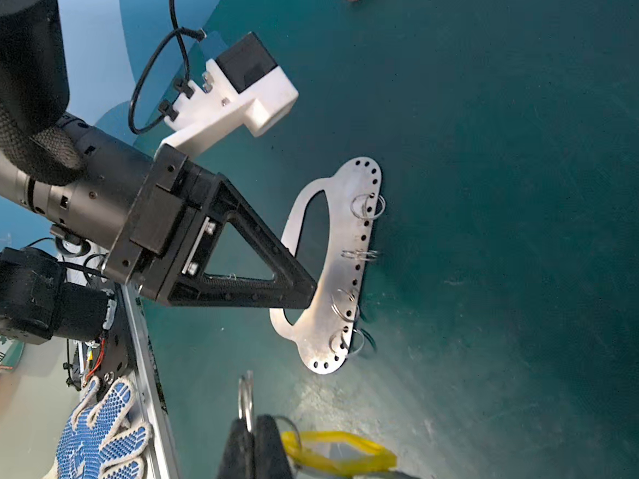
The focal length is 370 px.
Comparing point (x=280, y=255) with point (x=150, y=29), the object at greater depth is point (x=150, y=29).
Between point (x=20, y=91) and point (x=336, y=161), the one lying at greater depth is point (x=336, y=161).
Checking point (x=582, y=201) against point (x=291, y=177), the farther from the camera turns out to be point (x=291, y=177).
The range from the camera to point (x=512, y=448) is 19.2 centimetres.
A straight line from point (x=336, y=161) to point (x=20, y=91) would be 22.5 centimetres long.
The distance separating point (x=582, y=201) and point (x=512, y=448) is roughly 11.5 centimetres.
